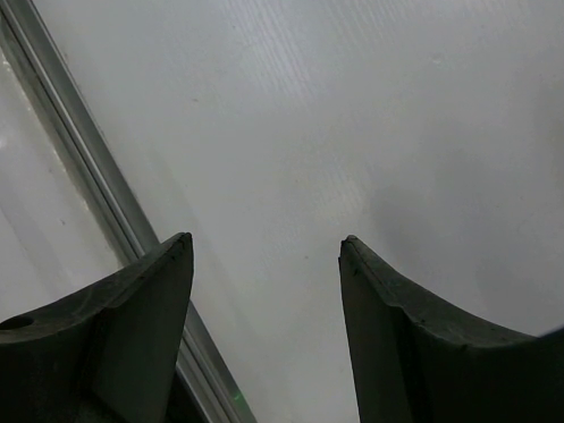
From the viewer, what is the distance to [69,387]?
6.7 cm

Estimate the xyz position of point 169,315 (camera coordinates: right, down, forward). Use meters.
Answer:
(-0.030, 0.028, 0.121)

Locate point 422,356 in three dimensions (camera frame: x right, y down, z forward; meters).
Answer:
(0.020, 0.020, 0.063)

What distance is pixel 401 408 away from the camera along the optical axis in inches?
2.92

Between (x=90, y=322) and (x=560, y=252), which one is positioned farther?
(x=560, y=252)

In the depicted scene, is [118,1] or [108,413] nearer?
[108,413]

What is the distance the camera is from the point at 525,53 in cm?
22.7

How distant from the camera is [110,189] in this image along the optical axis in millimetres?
413

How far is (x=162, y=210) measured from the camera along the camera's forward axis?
1.282 ft

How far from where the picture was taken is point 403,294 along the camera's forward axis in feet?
0.307

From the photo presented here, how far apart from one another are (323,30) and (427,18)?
6.2 centimetres

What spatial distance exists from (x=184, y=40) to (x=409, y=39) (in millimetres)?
161

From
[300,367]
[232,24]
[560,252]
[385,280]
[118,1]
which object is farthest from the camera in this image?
[300,367]

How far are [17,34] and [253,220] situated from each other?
281mm

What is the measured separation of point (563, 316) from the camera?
0.889ft

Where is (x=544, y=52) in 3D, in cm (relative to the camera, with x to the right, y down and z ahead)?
(13.6, -8.2, 22.4)

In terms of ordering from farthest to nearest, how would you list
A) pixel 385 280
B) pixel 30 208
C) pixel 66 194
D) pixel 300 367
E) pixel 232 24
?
pixel 30 208
pixel 66 194
pixel 300 367
pixel 232 24
pixel 385 280

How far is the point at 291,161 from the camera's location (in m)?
0.315

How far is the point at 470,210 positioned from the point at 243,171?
0.161 m

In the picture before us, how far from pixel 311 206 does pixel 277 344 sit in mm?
137

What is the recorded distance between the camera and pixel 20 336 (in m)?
0.066

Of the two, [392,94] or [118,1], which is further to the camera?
[118,1]

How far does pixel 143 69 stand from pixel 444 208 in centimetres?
24.6
